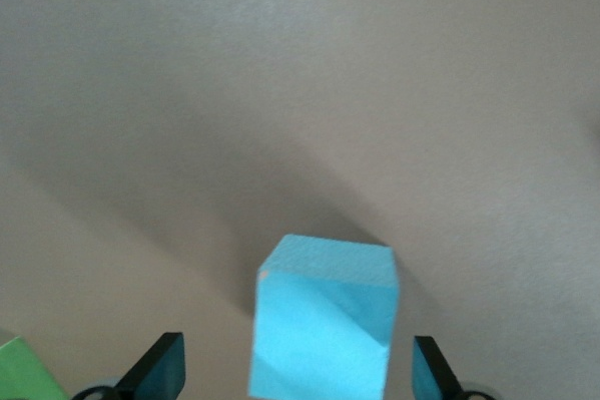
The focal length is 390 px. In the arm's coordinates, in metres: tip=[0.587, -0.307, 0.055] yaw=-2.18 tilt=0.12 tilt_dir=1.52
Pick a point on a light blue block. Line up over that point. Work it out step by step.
Light blue block: pixel (323, 330)
Spot straight below the gripper: (299, 353)
Gap right in the picture ~ 0.011 m
Gap up in the picture ~ 0.011 m
Picture right, in the arm's axes = (cos(yaw), sin(yaw)) = (cos(-2.18), sin(-2.18)) = (-0.572, -0.820)
Picture up, in the arm's axes = (-sin(yaw), cos(yaw)) = (0.820, -0.572)
Move = gap right * picture right + gap up * picture up = 0.011 * (-0.572, -0.820) + 0.011 * (0.820, -0.572) = (0.003, -0.015) m
Goal = tip + move = (0.587, -0.307) + (0.003, -0.015) = (0.590, -0.322) m
Length of the move = sqrt(0.003**2 + (-0.015)**2) = 0.015 m
Lined up before the move (within 0.02 m)? 0.015 < 0.02, so yes
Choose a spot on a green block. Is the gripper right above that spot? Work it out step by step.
Green block: pixel (20, 375)
Spot straight below the gripper: (299, 353)
Gap right in the picture ~ -0.186 m
Gap up in the picture ~ -0.050 m
Picture right, in the arm's axes = (cos(yaw), sin(yaw)) = (cos(-2.18), sin(-2.18)) = (-0.572, -0.820)
Picture up, in the arm's axes = (-sin(yaw), cos(yaw)) = (0.820, -0.572)
Move = gap right * picture right + gap up * picture up = -0.186 * (-0.572, -0.820) + (-0.050) * (0.820, -0.572) = (0.065, 0.181) m
Goal = tip + move = (0.587, -0.307) + (0.065, 0.181) = (0.652, -0.126) m
Length of the move = sqrt(0.065**2 + 0.181**2) = 0.192 m
Lined up (within 0.02 m)? 0.192 >= 0.02, so no
